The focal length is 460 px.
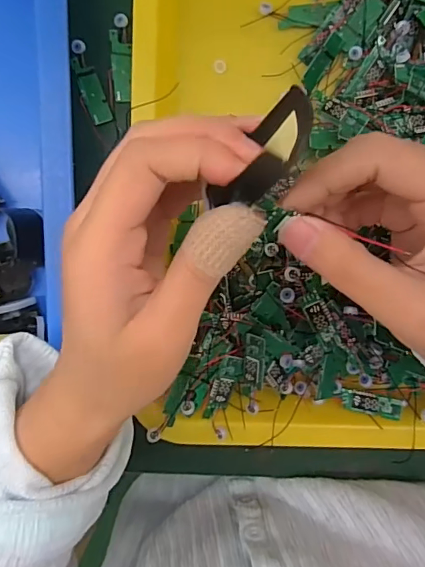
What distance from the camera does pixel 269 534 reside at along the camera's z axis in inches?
10.68

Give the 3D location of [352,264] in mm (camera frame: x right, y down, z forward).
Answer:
(48, -7, 153)

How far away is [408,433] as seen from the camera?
0.896 ft

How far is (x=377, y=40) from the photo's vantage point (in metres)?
0.26

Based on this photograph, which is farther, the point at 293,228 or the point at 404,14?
the point at 404,14

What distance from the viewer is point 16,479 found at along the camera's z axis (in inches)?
7.90

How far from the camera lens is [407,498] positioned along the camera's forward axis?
27.6 cm

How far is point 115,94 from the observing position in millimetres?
282

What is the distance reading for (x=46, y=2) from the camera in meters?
0.24

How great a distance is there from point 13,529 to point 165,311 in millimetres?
118

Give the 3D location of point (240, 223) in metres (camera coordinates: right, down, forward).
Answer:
(0.009, -0.020, 0.143)

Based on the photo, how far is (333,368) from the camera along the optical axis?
0.27m

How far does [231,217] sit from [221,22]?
186 mm

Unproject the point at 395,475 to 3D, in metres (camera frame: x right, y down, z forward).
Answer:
(0.119, 0.122, 0.303)

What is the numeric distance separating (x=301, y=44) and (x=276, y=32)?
17 millimetres

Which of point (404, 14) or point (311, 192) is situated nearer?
point (311, 192)

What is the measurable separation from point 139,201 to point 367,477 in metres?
0.25

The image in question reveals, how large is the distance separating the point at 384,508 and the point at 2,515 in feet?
0.62

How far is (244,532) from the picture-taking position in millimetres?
275

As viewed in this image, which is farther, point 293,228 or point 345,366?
point 345,366

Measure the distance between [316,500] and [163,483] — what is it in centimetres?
13.8
